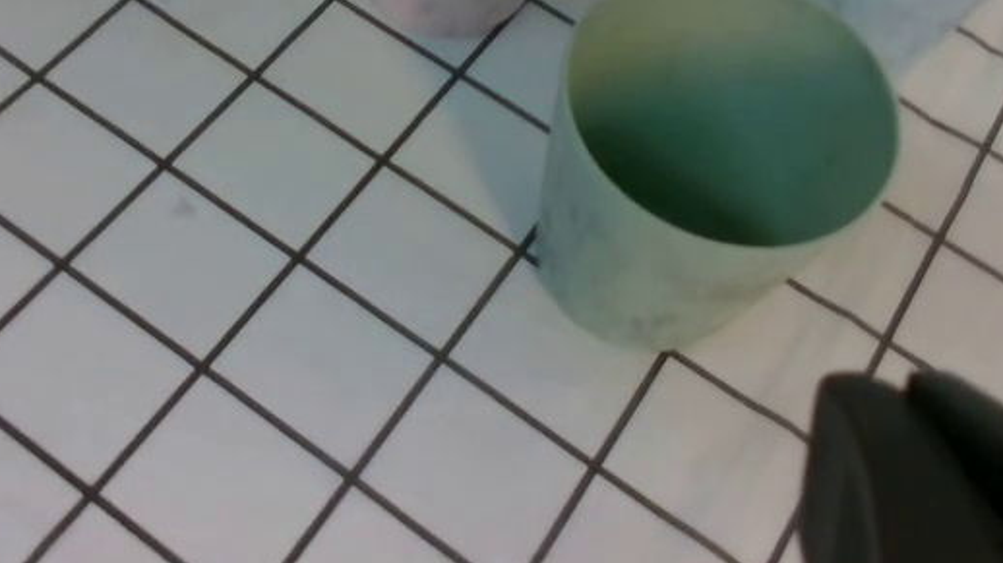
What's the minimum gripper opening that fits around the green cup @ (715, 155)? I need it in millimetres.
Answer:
That'd be about 96 millimetres.
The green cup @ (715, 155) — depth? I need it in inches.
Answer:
Depth: 12.7 inches.
